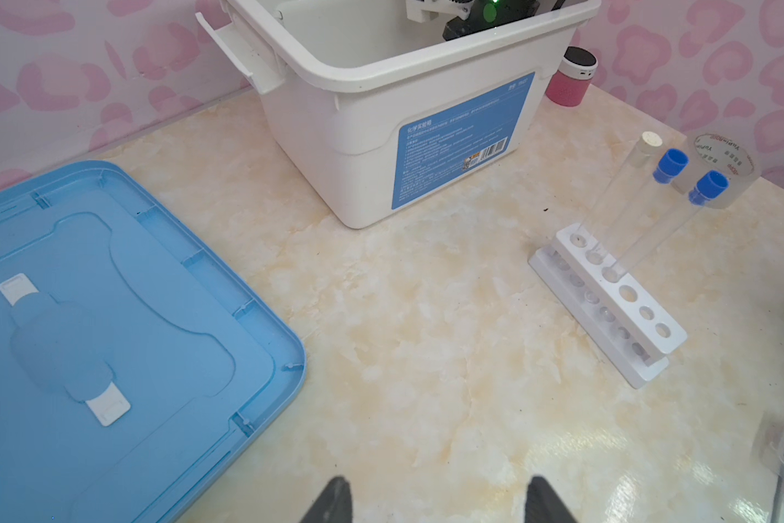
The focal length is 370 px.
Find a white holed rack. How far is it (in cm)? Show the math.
Location: (634, 331)
Edges: (582, 326), (634, 279)
Apparent size = sqrt((634 - 582)^2 + (326 - 279)^2) = 70 px
Actual size: about 6.3 cm
Distance from the camera = focal length * actual size / apparent size = 370 * 6.3 / 70 = 33.3 cm
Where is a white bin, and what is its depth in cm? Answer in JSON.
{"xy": [358, 78], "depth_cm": 24.2}
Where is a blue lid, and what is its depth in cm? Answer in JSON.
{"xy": [108, 363], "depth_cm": 28.8}
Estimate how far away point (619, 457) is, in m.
0.31
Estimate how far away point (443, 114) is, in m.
0.33
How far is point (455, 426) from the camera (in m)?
0.30
